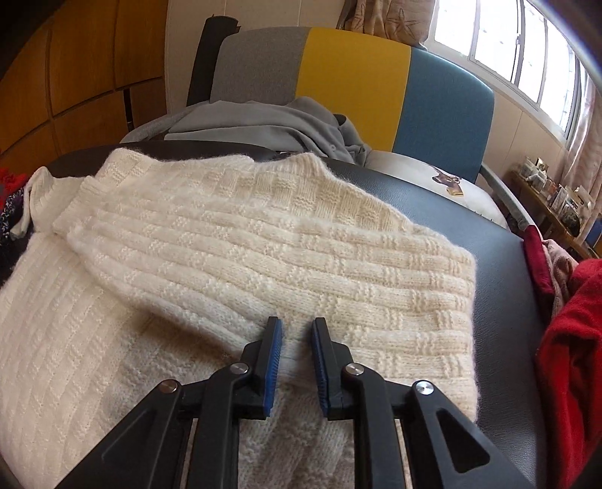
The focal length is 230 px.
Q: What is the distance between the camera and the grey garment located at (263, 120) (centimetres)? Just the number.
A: 57.3
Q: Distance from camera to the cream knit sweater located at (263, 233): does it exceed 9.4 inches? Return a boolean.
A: False
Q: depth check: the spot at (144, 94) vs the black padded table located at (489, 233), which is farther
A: spot at (144, 94)
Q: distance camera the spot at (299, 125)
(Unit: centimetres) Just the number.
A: 57.5
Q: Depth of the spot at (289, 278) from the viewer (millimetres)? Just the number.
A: 143
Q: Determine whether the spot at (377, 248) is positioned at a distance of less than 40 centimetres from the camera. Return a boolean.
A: True
